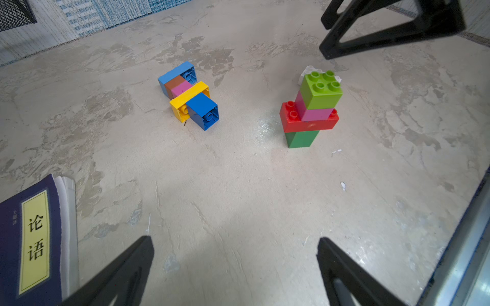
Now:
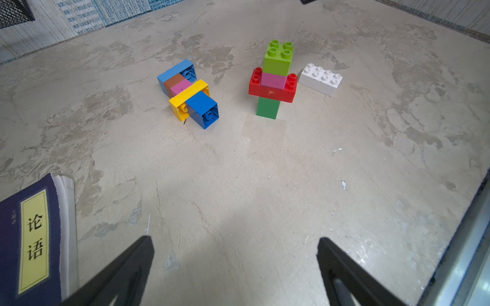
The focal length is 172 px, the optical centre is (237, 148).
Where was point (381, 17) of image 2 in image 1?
[379, 20]
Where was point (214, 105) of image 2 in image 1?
[215, 106]
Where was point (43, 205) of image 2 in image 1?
[44, 206]
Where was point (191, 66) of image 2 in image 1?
[192, 68]
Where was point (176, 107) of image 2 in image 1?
[176, 108]
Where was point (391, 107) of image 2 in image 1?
[389, 108]
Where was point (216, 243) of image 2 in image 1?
[216, 244]
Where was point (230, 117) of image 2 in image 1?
[230, 119]
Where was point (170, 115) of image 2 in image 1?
[170, 117]
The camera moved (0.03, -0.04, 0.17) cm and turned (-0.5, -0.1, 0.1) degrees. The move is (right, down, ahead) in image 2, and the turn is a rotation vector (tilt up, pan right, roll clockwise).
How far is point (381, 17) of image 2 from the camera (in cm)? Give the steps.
Same point in image 1: (379, 20)
Lens distortion: small, but non-square pixels can throw off triangulation
Depth: about 42.1 cm
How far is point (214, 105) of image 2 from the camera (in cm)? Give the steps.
Same point in image 1: (215, 106)
Lens distortion: small
With the camera's turn undone = (215, 106) rotated by (0.5, 0.1, -0.1) degrees = (215, 104)
Disparity in x = 215 - 214 = 1 px, too small to triangulate
Depth: about 24.3 cm
